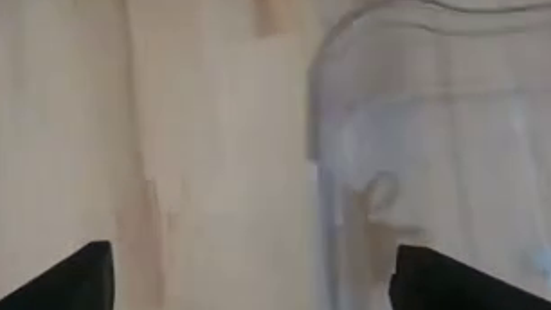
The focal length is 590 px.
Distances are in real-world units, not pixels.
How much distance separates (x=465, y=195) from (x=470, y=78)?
60 mm

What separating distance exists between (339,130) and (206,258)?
0.099m

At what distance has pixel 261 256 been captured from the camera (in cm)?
31.1

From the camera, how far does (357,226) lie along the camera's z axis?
30.7 centimetres

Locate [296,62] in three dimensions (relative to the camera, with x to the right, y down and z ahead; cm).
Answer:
(1.0, -5.0, 31.9)

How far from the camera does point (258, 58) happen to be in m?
0.321

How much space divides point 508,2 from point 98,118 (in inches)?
8.97

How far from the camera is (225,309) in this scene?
309 mm

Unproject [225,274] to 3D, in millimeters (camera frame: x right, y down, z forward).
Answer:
(-27, 64, 311)

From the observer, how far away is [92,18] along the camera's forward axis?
0.328 metres

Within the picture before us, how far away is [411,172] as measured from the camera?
1.013 feet

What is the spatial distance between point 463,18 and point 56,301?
0.940ft

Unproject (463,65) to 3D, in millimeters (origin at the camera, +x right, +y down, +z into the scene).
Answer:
(96, -46, 313)

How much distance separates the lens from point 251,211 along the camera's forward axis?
313 mm

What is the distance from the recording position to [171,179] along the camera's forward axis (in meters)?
0.317

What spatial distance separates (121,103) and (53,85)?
0.044 m

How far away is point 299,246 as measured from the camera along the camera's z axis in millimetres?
309
